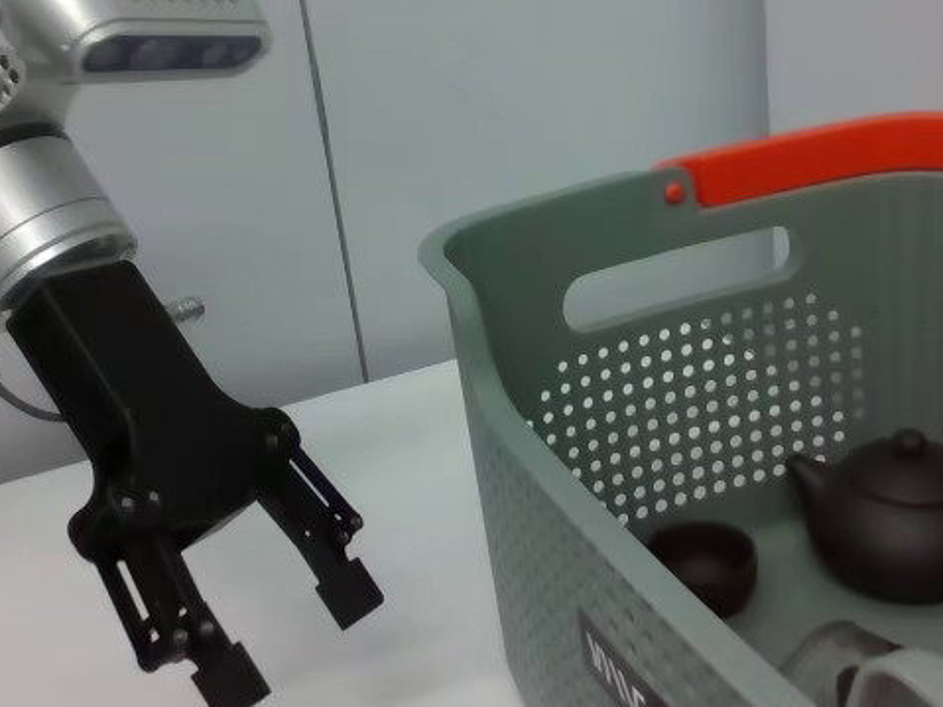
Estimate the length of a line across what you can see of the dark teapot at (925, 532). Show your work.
Real size ≈ 6.9 cm
Opposite edges: (903, 432), (940, 601)
Apparent size = √((940 − 903)² + (601 − 432)²) = 173 px
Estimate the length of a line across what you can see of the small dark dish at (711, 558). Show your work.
Real size ≈ 4.2 cm
Opposite edges: (681, 524), (750, 594)
Apparent size = √((750 − 681)² + (594 − 524)²) = 98 px
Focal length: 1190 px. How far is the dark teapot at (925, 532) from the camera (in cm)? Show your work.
Depth = focal length × real size ÷ apparent size = 1190 × 6.9 ÷ 173 = 47.5 cm
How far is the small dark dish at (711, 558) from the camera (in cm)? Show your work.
Depth = focal length × real size ÷ apparent size = 1190 × 4.2 ÷ 98 = 51.0 cm
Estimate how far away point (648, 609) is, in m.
0.305
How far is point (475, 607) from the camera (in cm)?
54.6
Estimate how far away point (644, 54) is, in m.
0.802
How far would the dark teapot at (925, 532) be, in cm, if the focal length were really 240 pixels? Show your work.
Depth = focal length × real size ÷ apparent size = 240 × 6.9 ÷ 173 = 9.6 cm
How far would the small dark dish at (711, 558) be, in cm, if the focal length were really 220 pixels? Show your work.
Depth = focal length × real size ÷ apparent size = 220 × 4.2 ÷ 98 = 9.4 cm
